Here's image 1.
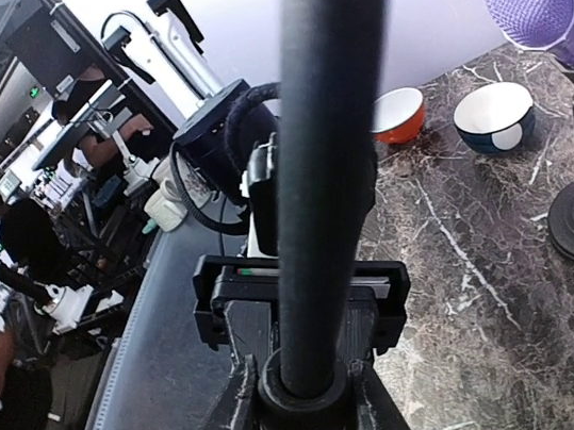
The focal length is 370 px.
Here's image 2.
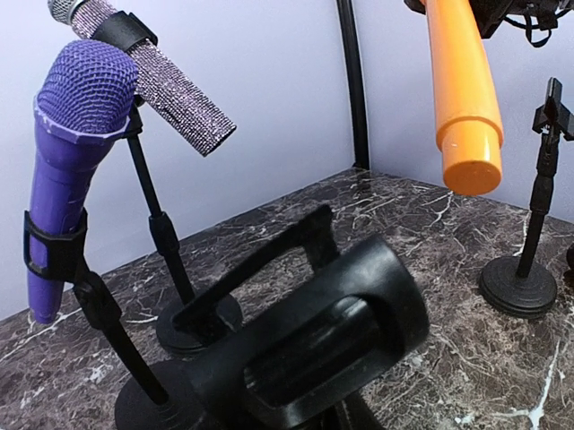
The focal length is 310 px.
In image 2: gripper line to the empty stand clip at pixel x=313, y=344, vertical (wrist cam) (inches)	up by 1.6
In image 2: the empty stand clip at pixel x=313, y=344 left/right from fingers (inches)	right by 0.2
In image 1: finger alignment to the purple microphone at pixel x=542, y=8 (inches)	right by 4.4, then up by 4.3
